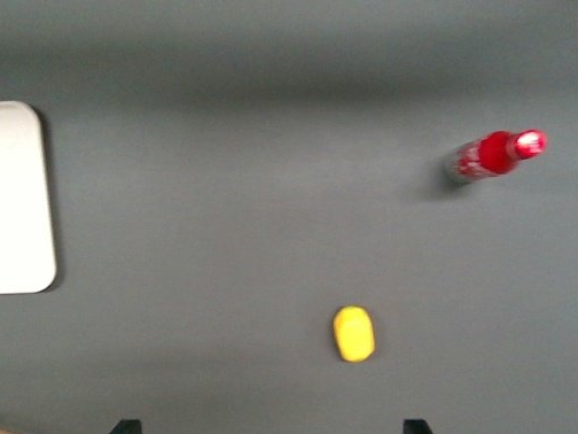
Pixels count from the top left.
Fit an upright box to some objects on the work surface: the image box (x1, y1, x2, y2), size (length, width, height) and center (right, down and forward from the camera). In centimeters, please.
- red bottle: [445, 130, 547, 184], [4.5, 4.4, 18.4], [23.1, -6.8, 53.8] cm
- yellow object: [334, 305, 375, 362], [7.5, 5.2, 4.1], [9.2, 16.1, 61.0] cm

